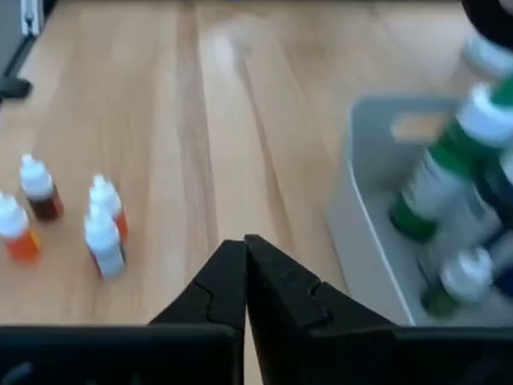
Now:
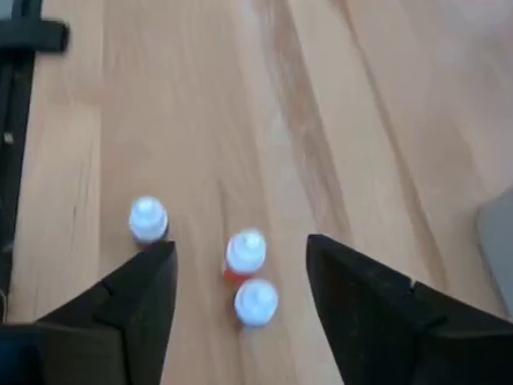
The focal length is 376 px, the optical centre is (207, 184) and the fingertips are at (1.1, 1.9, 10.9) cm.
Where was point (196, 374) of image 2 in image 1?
[57, 303]
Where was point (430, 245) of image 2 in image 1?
[282, 221]
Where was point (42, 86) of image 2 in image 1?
[0, 117]
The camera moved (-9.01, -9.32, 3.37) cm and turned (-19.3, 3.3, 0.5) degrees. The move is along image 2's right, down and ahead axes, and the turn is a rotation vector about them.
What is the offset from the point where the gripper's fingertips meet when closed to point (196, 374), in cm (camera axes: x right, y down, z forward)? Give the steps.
Match in image 1: (57, 303)
Lens distortion: small
Corrected for the turn = (57, 303) rotated by (19.3, -3.3, -0.5) degrees = (40, 175)
Shift in y = 175 - 374 = -199 px
Pixels from centre = 175 - 184 = -9 px
Depth = (focal length × move down - pixels from centre × move ahead) / shift = (376 × (-9.32) - (-9) × 3.37) / (-199) = (-3504.32 - (-30.33)) / (-199) = -3473.99 / (-199) = 17.5 cm
Right of the camera = (x - centre x) × depth / focal length = (196 - 207) × 17.5 / 376 = -0.5 cm
Down from the camera = (y - centre y) × depth / focal length = (374 - 184) × 17.5 / 376 = 8.8 cm
From the fingertips = (right, down, depth) - fingertips = (-0.5, 8.8, 17.5) - (1.1, 1.9, 10.9) = (-1.6, 6.9, 6.6) cm
If I closed now, would that point be between the fingertips? no
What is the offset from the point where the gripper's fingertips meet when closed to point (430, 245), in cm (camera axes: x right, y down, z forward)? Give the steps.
Match in image 1: (282, 221)
Lens distortion: small
Corrected for the turn = (282, 221) rotated by (19.3, -3.3, -0.5) degrees = (261, 92)
Shift in x = 261 - 430 = -169 px
Pixels from centre = 261 - 207 = 54 px
Depth = (focal length × move right - pixels from centre × move ahead) / shift = (376 × (-9.01) - 54 × 3.37) / (-169) = (-3387.76 - 181.98) / (-169) = -3569.74 / (-169) = 21.1 cm
Right of the camera = (x - centre x) × depth / focal length = (430 - 207) × 21.1 / 376 = 12.5 cm
Down from the camera = (y - centre y) × depth / focal length = (245 - 184) × 21.1 / 376 = 3.4 cm
From the fingertips = (right, down, depth) - fingertips = (12.5, 3.4, 21.1) - (1.1, 1.9, 10.9) = (11.4, 1.5, 10.2) cm
If I closed now, would that point be between the fingertips? no
